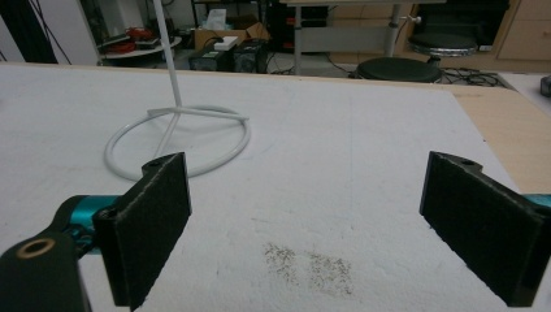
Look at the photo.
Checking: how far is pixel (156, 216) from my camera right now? 7.6 cm
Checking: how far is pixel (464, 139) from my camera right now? 26.7 cm
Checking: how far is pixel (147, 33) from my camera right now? 271.4 cm
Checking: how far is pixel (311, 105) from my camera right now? 33.5 cm
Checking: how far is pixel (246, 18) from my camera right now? 275.2 cm
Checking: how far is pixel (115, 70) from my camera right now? 47.1 cm
